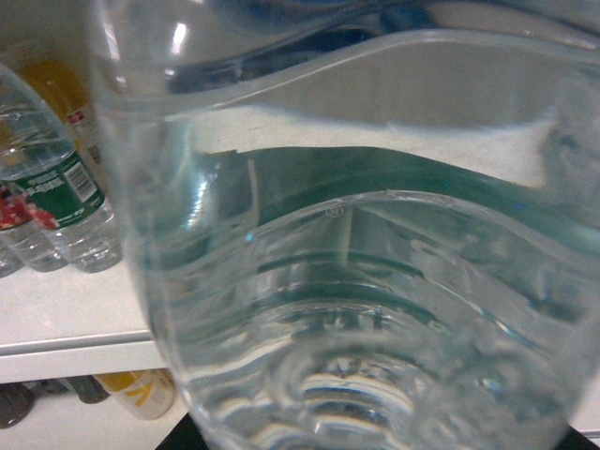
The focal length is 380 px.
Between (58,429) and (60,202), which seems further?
(58,429)

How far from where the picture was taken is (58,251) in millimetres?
380

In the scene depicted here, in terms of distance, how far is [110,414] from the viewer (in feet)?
1.902

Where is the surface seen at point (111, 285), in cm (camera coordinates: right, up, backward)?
(-19.3, -4.8, -36.8)

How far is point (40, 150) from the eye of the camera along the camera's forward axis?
29.2 cm

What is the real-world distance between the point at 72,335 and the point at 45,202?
0.118 meters

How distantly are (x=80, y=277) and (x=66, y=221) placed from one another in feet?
0.283

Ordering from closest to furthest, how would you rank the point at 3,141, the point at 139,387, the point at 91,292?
the point at 3,141, the point at 91,292, the point at 139,387

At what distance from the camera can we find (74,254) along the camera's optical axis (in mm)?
356

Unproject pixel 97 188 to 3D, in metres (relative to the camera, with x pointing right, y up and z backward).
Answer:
(-0.190, 0.044, -0.337)

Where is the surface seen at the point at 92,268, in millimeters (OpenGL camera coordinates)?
(-214, -32, -371)

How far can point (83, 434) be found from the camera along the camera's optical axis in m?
0.563

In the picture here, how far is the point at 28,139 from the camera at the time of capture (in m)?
0.287

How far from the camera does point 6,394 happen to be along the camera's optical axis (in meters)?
0.571

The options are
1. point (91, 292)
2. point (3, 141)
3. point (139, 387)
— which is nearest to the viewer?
point (3, 141)

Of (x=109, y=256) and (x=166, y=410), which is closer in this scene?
(x=109, y=256)

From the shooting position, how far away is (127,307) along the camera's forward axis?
1.112 feet

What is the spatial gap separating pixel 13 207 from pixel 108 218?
7.9 centimetres

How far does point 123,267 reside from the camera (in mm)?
384

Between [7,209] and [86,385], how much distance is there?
1.124 ft

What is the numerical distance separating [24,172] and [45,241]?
0.317 feet

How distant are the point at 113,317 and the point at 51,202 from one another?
4.41 inches
